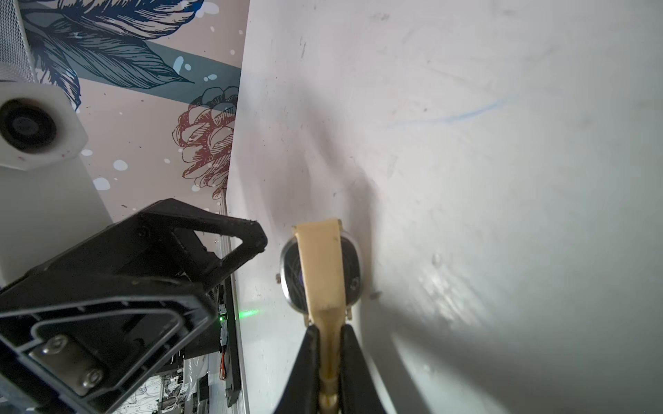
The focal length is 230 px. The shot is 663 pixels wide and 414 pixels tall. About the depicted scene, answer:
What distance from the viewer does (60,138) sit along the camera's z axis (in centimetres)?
11.3

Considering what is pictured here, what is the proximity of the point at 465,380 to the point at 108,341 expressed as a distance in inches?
5.73

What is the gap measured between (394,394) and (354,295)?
3.4 cm

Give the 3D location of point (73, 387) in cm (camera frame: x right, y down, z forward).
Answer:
(-10.8, 7.2, 9.8)

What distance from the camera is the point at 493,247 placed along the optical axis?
5.6 centimetres

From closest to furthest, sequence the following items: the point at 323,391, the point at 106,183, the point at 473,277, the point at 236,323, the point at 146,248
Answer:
the point at 473,277, the point at 323,391, the point at 146,248, the point at 236,323, the point at 106,183

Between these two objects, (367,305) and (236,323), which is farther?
(236,323)

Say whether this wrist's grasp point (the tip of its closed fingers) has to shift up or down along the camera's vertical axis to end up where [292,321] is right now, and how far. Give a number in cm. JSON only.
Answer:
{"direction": "down", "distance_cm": 2.7}

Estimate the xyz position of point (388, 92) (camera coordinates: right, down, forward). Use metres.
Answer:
(0.022, -0.039, 0.086)

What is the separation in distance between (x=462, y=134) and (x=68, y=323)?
0.161 meters

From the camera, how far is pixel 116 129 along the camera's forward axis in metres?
0.441

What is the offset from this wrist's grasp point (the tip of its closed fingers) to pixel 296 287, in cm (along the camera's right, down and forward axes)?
(-1.4, -1.9, 0.0)

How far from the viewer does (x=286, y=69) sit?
189mm

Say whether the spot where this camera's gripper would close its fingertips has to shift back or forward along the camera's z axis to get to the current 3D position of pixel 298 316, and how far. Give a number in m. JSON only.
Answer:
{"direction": "forward", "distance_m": 0.063}

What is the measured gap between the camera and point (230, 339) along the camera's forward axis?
358 millimetres

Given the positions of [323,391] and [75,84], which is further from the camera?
[75,84]

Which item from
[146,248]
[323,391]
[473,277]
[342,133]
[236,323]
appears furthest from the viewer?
[236,323]

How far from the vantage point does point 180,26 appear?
39.2 centimetres

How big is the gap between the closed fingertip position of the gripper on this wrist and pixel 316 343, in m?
0.015

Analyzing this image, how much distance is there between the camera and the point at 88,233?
13.7 cm

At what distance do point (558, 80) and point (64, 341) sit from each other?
18.1cm

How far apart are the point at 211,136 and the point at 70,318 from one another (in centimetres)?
48.8

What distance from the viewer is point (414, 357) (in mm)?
77

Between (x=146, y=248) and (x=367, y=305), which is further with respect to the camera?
(x=146, y=248)

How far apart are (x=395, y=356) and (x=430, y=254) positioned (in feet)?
0.129

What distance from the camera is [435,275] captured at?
0.071 m

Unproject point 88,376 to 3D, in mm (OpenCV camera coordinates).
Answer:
(-104, 70, 100)
